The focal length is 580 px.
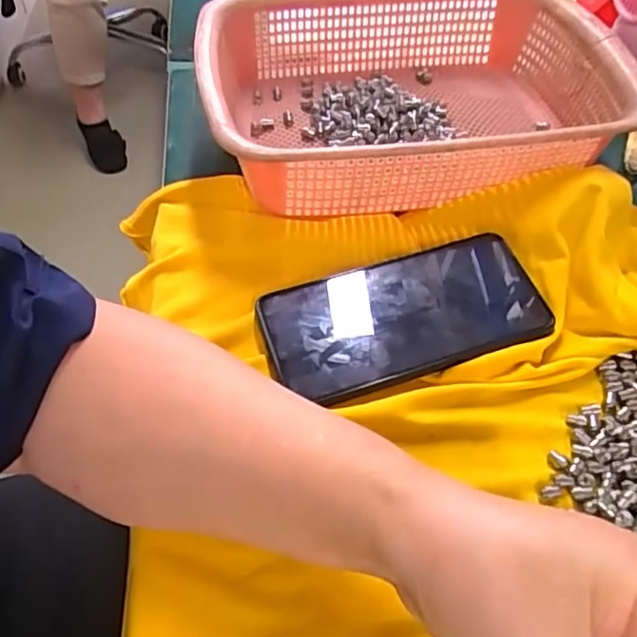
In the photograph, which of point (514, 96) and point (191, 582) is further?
point (514, 96)

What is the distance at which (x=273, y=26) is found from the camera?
1.545 ft

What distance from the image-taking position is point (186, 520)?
0.236m

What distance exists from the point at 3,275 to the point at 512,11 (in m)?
0.453

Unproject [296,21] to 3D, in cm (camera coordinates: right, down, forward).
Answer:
(-1.8, -24.3, 47.4)

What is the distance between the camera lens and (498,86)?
50.3cm

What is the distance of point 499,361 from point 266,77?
322 millimetres

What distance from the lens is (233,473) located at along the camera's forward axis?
0.219m

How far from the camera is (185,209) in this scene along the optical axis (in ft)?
1.327

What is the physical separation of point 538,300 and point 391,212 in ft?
0.376

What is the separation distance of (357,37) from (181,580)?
1.432 ft

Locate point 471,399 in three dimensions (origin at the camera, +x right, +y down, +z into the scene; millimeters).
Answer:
(84, 45, 319)

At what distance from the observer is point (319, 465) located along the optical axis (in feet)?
0.687

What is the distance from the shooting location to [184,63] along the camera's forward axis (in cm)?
53.9

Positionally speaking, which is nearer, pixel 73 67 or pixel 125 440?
pixel 125 440

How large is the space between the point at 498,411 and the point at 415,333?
6.2cm

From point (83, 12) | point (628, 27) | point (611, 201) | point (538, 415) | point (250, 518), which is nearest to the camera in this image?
point (250, 518)

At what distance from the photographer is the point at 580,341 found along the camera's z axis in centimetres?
33.9

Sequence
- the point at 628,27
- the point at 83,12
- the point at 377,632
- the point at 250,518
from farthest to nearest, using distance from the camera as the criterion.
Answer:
the point at 83,12 → the point at 628,27 → the point at 377,632 → the point at 250,518

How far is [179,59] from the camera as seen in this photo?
54.2cm

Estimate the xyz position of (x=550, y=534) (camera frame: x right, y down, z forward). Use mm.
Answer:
(72, 67, 181)

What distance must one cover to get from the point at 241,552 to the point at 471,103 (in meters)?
0.400

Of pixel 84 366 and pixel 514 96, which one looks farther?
pixel 514 96
